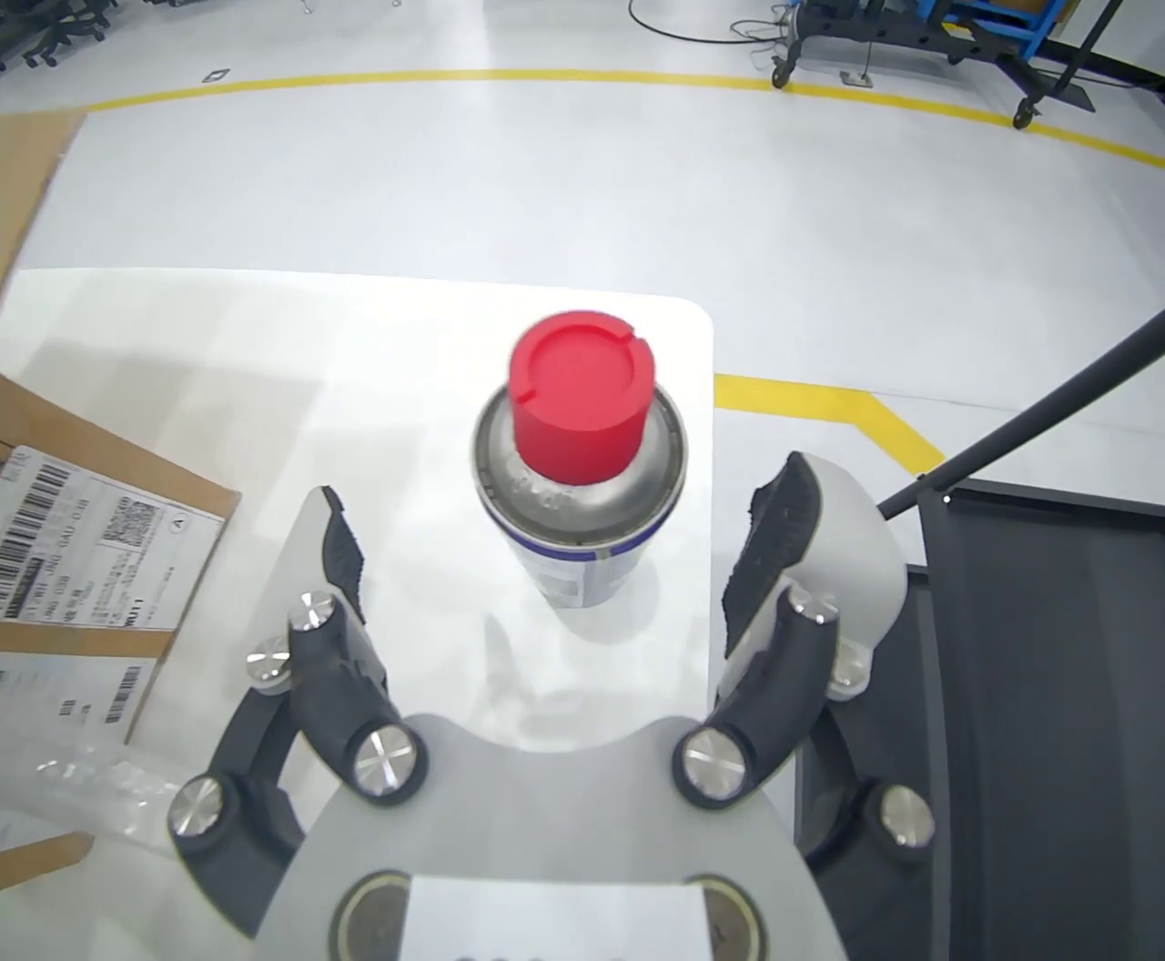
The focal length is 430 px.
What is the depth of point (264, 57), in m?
2.02
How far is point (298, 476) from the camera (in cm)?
29.4
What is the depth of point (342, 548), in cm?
10.1
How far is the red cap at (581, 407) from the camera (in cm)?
10.5
